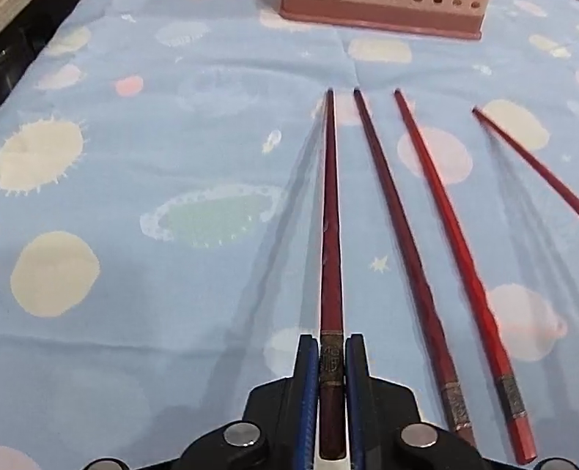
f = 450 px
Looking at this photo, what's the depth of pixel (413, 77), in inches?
Around 12.1 in.
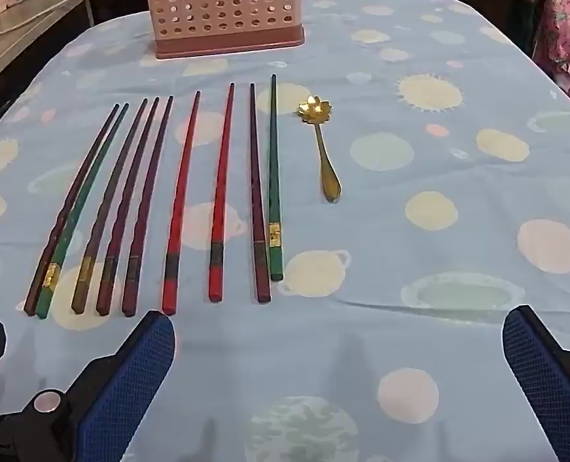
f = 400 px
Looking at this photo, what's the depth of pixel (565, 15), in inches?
Around 29.3 in.
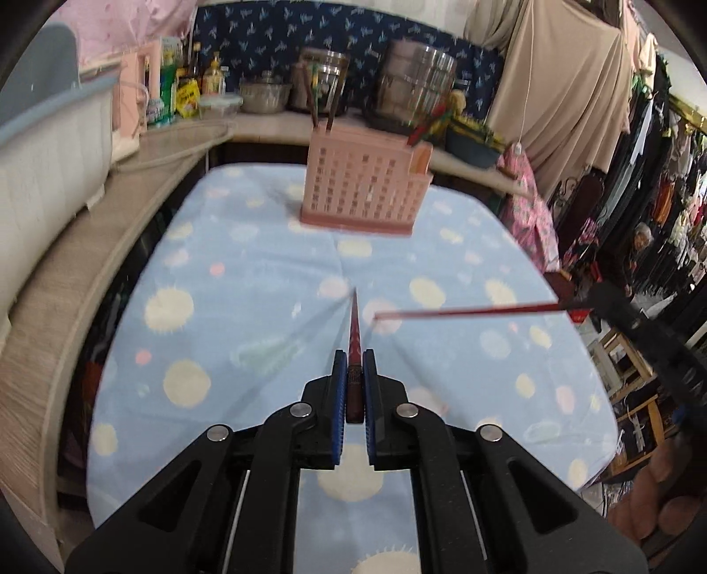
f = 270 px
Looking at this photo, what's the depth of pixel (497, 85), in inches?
Around 36.2 in.
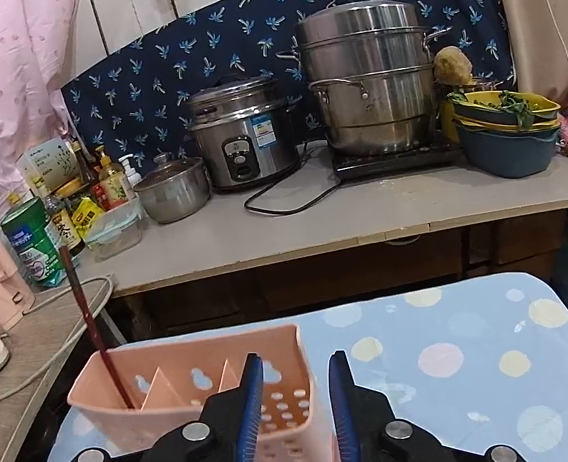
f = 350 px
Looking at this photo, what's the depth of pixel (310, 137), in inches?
Around 43.0 in.
